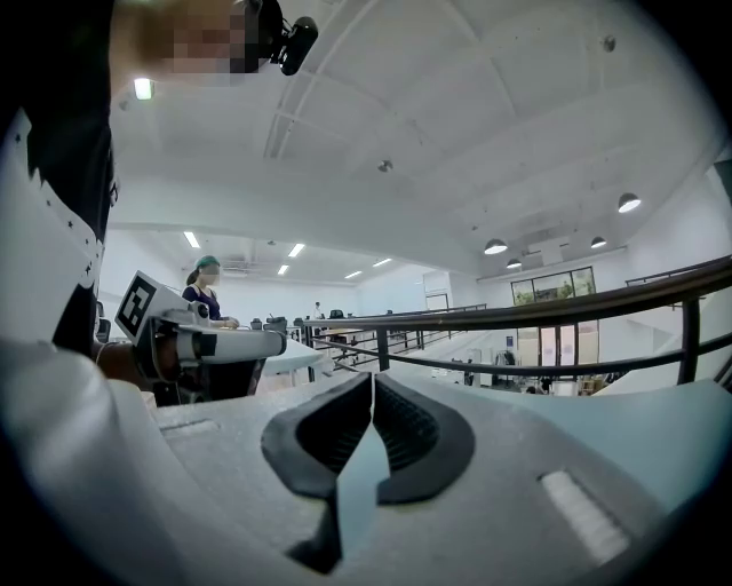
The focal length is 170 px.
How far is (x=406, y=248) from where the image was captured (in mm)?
3908

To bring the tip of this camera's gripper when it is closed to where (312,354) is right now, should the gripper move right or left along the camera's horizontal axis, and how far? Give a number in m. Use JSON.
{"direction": "left", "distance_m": 0.467}

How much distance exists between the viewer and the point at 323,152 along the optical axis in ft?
8.071

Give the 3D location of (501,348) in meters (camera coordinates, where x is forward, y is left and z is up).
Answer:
(6.586, -6.039, -2.725)

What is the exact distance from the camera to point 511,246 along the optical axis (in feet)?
18.534

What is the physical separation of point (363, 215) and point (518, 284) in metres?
7.070

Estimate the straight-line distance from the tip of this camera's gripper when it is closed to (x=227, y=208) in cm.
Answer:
284.9

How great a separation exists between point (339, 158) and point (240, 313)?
6397mm

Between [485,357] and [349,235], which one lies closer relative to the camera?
[349,235]

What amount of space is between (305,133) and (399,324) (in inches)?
118.99

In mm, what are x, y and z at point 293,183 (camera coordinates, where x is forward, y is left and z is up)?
(2419, 1228, 1701)

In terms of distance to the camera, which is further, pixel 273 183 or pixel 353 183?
pixel 353 183

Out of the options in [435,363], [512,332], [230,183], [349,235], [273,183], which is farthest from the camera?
[512,332]

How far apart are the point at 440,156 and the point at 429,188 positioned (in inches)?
35.58

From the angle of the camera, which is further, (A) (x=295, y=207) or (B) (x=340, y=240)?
(B) (x=340, y=240)

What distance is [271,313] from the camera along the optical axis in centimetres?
647.9

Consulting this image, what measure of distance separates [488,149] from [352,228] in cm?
313.2

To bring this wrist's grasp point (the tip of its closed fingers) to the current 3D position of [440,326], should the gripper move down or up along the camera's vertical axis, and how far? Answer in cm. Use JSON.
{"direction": "down", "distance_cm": 11.9}

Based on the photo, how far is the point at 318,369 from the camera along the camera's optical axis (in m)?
1.361

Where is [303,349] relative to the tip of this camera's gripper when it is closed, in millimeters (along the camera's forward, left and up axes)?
(1459, 629, -534)

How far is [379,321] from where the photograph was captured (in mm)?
1104

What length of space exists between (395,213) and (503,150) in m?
2.686

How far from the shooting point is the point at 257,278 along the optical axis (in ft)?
20.646

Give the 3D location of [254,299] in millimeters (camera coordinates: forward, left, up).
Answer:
(6169, 4580, -411)

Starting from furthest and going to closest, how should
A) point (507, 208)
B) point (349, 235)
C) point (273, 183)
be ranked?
point (507, 208)
point (349, 235)
point (273, 183)

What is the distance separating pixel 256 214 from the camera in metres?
2.107

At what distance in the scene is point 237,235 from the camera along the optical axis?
2.038 meters
